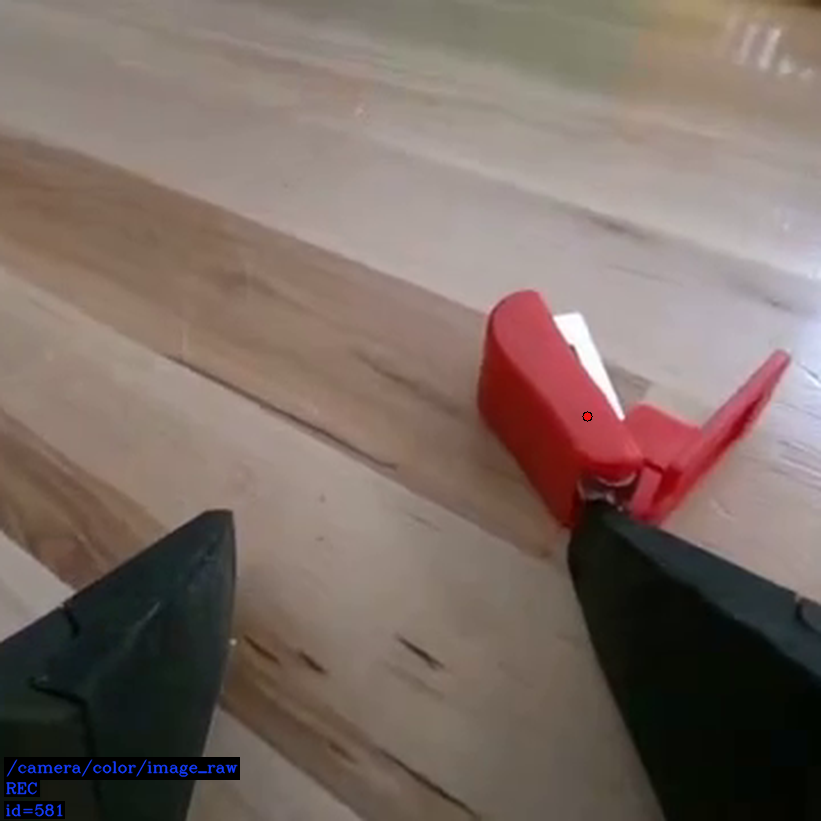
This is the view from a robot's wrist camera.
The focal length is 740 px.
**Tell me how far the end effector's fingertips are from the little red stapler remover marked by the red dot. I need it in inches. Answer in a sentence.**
The little red stapler remover marked by the red dot is located 1.2 inches from the end effector's fingertips.

